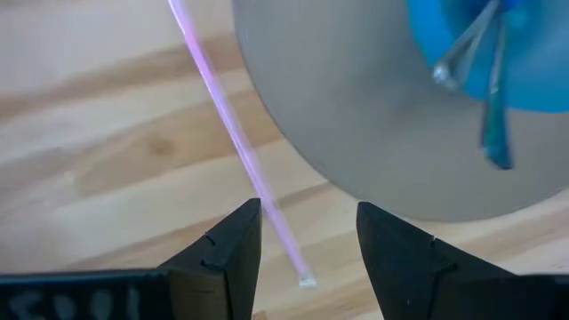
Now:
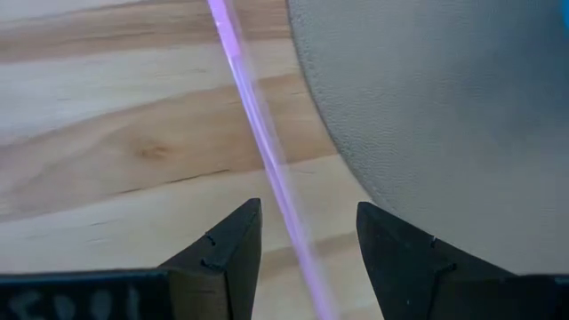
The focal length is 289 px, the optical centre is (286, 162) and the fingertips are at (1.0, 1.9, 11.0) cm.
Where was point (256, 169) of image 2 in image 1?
[231, 154]
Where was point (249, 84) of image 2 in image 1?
[221, 99]
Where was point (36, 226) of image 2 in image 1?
[92, 204]
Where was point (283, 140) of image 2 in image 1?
[247, 134]
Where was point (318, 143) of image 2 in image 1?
[270, 132]
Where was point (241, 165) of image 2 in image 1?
[222, 153]
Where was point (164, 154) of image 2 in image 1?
[171, 149]
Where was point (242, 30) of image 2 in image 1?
[213, 65]
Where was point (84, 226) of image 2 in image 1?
[123, 202]
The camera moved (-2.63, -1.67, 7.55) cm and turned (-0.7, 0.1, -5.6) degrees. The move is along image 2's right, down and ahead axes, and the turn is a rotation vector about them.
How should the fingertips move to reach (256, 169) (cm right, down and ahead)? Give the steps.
Match in image 1: (231, 154)
Lens distortion: small
With the camera's turn undone = (231, 154) rotated by (0.7, -0.1, 5.6) degrees = (232, 145)
Disparity in x = 232 - 256 = -24 px
Pixels from centre = 232 - 286 = -54 px
Depth = (focal length * move right - pixels from centre * move ahead) / disparity = (289 * (-2.63) - (-54) * 7.55) / (-24) = (-760.07 - (-407.7)) / (-24) = -352.37 / (-24) = 14.7 cm
Right of the camera = (x - centre x) * depth / focal length = (256 - 286) * 14.7 / 289 = -1.5 cm
Down from the camera = (y - centre y) * depth / focal length = (169 - 162) * 14.7 / 289 = 0.4 cm
Offset = (right, down, depth) - fingertips = (-1.5, 0.4, 14.7) - (1.0, 1.9, 11.0) = (-2.5, -1.5, 3.7) cm
Would the fingertips close on that exact spot? no
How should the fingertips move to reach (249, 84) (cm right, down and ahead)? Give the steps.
Match in image 1: (221, 99)
Lens distortion: small
With the camera's turn undone = (221, 99) rotated by (0.7, -0.1, 5.6) degrees = (227, 89)
Disparity in x = 227 - 249 = -22 px
Pixels from centre = 227 - 286 = -59 px
Depth = (focal length * move right - pixels from centre * move ahead) / disparity = (289 * (-2.63) - (-59) * 7.55) / (-22) = (-760.07 - (-445.45)) / (-22) = -314.62 / (-22) = 14.3 cm
Right of the camera = (x - centre x) * depth / focal length = (249 - 286) * 14.3 / 289 = -1.8 cm
Down from the camera = (y - centre y) * depth / focal length = (84 - 162) * 14.3 / 289 = -3.9 cm
Offset = (right, down, depth) - fingertips = (-1.8, -3.9, 14.3) - (1.0, 1.9, 11.0) = (-2.8, -5.8, 3.3) cm
Would the fingertips close on that exact spot? no
